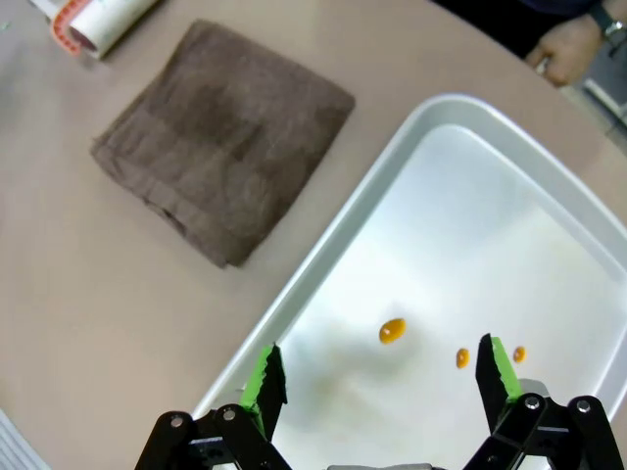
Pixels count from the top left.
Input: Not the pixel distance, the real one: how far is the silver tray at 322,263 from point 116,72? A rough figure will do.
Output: About 263 millimetres.
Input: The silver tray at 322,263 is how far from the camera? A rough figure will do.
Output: About 231 millimetres.
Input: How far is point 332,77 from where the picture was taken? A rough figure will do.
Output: About 267 millimetres.
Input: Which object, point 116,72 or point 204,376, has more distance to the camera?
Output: Point 116,72.
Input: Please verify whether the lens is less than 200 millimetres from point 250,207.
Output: No.
